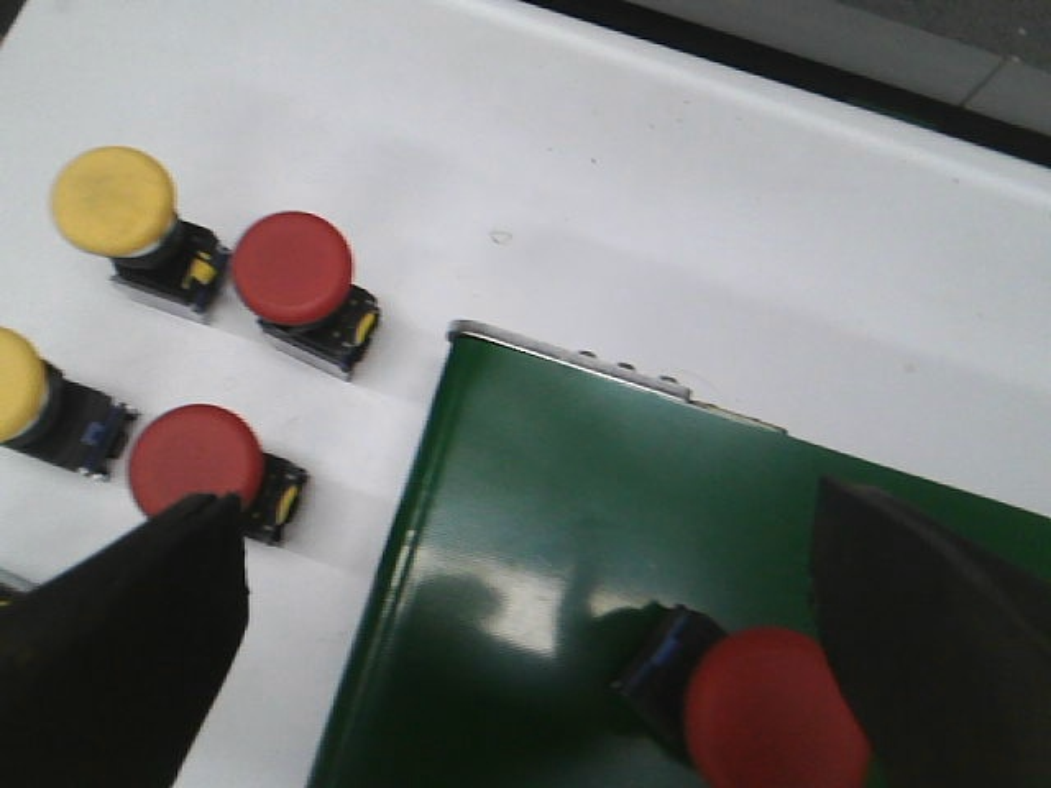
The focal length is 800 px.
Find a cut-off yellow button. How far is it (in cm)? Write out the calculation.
Pixel: (18, 386)
Edge pixels: (25, 339), (25, 432)
Span in the image = 432 - 339 = 93 px
Actual span: about 2.8 cm
Depth = focal length * actual span / span in the image = 800 * 2.8 / 93 = 24.1 cm
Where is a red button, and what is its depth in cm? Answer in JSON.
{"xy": [772, 711], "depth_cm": 17.6}
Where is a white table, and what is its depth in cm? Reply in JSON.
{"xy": [657, 183], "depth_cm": 35.7}
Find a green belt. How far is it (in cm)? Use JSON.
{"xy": [542, 544], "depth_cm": 24.3}
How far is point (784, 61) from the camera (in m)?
0.38
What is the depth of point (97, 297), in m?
0.32
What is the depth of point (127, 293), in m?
0.31
